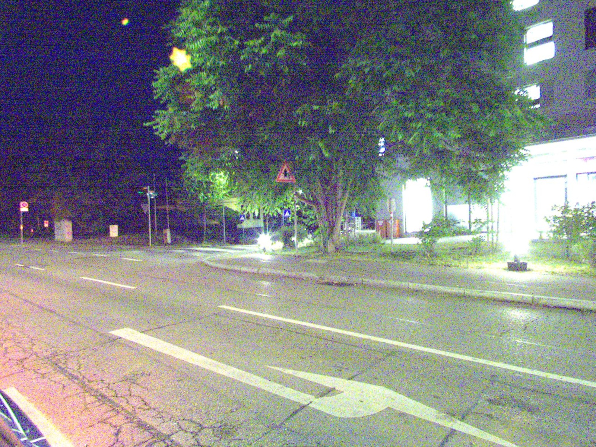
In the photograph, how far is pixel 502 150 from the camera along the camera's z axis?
11133mm

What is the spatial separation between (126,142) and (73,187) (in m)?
5.81

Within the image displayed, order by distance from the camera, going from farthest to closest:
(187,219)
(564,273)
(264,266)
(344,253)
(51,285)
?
1. (187,219)
2. (344,253)
3. (264,266)
4. (51,285)
5. (564,273)

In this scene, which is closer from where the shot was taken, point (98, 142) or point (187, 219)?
point (98, 142)

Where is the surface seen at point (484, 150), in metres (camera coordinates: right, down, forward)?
(5.49, -2.09, 10.87)

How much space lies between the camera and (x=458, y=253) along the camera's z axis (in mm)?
11593

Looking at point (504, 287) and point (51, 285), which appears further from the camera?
point (51, 285)

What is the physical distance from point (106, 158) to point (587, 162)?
32.0 metres

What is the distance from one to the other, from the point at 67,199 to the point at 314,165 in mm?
25628

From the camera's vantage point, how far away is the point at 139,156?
32866mm

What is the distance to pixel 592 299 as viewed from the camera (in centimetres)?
583

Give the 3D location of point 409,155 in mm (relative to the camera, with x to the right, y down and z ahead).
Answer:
(3830, -2259, 12640)

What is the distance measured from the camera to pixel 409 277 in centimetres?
814

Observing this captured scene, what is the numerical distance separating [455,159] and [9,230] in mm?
48449

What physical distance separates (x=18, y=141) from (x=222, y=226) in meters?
22.2

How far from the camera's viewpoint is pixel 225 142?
12.2m

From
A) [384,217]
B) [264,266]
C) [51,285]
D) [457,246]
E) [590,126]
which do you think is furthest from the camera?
[384,217]

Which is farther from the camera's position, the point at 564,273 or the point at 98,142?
the point at 98,142

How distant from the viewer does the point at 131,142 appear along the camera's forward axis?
102 feet

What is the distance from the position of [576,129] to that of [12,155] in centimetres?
4501

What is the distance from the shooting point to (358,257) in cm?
1179

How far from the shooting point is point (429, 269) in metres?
9.06

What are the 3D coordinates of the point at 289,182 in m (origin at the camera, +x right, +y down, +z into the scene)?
(-0.28, -1.32, 12.36)
